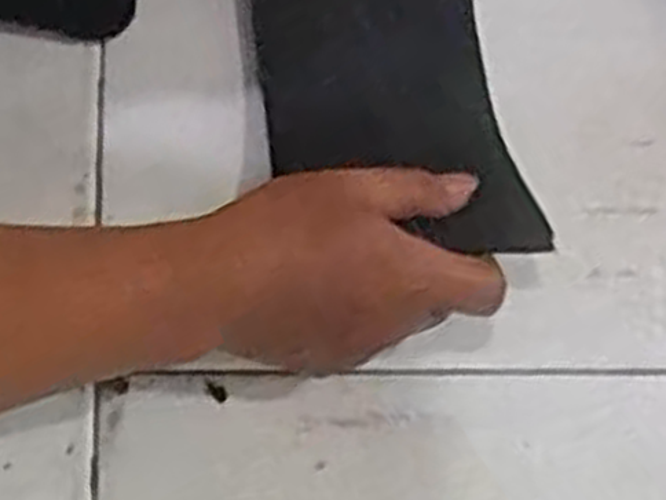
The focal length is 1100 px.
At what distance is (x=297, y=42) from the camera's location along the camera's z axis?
53.5cm

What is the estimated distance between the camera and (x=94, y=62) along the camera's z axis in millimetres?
531

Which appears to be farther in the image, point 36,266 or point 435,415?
point 435,415

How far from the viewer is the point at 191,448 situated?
0.500 meters

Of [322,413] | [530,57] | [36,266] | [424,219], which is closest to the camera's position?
[36,266]

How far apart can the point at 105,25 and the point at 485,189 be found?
0.200 meters

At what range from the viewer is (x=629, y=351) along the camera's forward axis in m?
0.529

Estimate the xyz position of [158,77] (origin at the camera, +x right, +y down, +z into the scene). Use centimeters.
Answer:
(-8.6, -8.5, 53.3)

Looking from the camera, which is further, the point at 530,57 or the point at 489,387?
the point at 530,57

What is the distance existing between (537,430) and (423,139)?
138 millimetres

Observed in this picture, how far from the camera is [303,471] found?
1.653ft

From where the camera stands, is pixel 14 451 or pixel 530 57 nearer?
pixel 14 451

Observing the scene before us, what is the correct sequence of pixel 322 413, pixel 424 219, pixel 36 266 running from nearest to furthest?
pixel 36 266 < pixel 424 219 < pixel 322 413

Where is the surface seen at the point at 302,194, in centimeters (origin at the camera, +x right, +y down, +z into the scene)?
(-1.2, -2.2, 43.0)

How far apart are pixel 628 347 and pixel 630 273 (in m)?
0.035

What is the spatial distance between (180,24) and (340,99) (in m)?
0.089

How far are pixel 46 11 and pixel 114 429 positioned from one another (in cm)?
20.6

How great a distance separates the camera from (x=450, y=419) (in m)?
0.515

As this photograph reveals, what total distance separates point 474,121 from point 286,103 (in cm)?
8.9

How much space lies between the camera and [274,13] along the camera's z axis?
0.539 meters

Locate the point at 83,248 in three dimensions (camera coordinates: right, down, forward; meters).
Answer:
(-0.084, 0.000, 0.367)

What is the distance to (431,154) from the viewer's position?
1.677 ft

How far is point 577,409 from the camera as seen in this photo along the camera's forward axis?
1.714 feet
